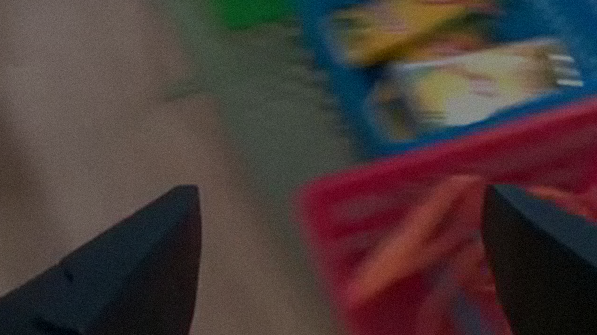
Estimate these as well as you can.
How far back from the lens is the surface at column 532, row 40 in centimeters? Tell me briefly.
Somewhere near 29 centimeters.
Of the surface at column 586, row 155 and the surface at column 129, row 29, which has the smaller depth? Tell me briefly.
The surface at column 586, row 155, I think.
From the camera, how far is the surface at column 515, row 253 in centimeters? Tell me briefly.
It's roughly 10 centimeters from the lens.
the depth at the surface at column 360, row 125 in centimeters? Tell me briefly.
24 centimeters from the camera.
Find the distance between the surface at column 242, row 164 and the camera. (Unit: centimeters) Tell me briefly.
Approximately 43 centimeters.
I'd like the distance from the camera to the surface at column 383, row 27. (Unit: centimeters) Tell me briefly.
Around 28 centimeters.
